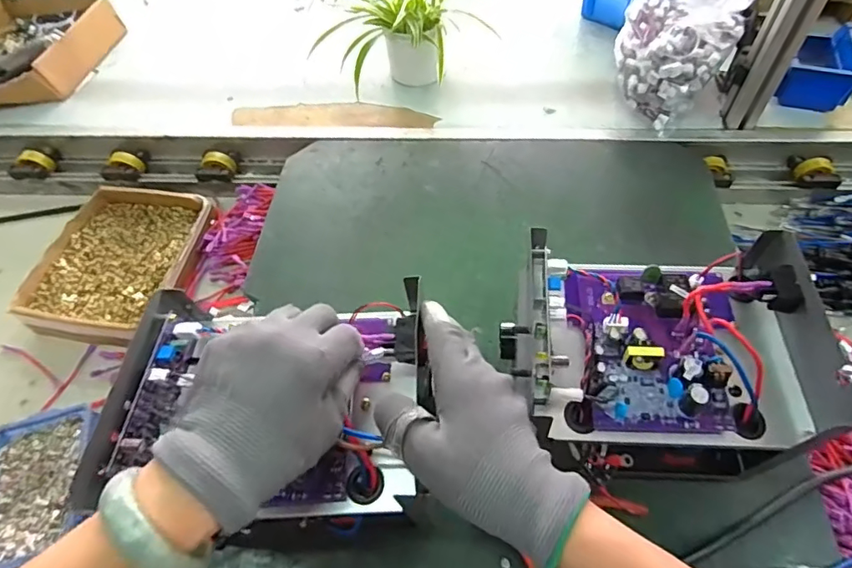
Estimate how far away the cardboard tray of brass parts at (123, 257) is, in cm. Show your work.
Edge pixels: (173, 192), (59, 338)
Actual size ≈ 25.5 cm
Size in the image = √((173 - 59)² + (338 - 192)²) = 185 px
Focal length ≈ 510 px
Depth = focal length × actual size / size in the image = 510 × 25.5 / 185 = 70.3 cm
